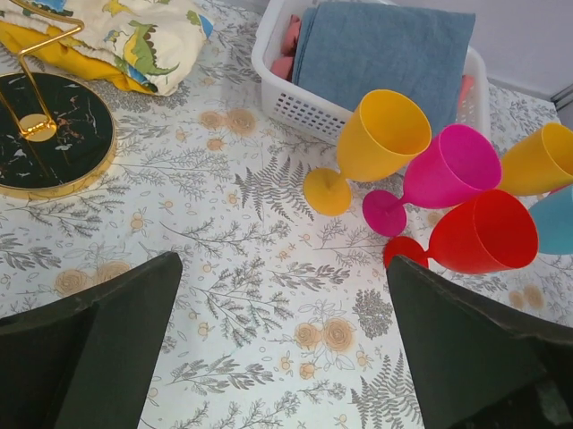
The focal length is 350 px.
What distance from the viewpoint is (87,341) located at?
0.083 metres

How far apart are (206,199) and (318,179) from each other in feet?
0.530

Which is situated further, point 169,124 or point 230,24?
point 230,24

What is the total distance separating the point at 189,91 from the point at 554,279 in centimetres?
66.1

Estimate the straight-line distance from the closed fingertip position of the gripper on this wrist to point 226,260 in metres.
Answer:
0.273

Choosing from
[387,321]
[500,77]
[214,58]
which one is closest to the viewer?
[387,321]

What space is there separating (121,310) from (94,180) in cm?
34.7

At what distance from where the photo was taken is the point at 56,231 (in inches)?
14.27

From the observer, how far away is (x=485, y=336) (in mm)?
78

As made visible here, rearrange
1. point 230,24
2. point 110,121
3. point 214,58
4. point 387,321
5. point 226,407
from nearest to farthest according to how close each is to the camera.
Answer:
point 226,407 < point 110,121 < point 387,321 < point 214,58 < point 230,24

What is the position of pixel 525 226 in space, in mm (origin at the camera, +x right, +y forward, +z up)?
(251, 364, -8)

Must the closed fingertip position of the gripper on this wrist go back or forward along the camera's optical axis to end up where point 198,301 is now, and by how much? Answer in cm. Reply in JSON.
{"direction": "forward", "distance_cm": 23.5}

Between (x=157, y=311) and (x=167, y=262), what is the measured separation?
0.065ft

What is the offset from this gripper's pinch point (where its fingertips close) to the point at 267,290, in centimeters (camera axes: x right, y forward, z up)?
(-2.2, 26.5, -6.7)

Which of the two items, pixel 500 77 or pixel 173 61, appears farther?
pixel 500 77

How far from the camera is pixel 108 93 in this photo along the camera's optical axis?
44.0cm

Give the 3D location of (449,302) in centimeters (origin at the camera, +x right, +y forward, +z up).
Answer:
(4.5, 9.6, -2.3)

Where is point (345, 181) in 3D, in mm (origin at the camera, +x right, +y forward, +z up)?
(83, 510, 55)

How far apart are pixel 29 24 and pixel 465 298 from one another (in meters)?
0.514

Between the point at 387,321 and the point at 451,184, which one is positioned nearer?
the point at 451,184

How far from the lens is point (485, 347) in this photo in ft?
0.255

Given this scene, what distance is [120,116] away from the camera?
434 mm

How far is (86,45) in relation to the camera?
16.06 inches

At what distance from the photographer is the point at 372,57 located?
50.9 centimetres

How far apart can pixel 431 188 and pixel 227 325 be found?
27.2 centimetres

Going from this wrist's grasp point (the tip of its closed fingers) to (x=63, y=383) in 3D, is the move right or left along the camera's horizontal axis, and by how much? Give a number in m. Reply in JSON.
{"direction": "left", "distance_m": 0.045}

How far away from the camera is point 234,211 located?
1.437 ft
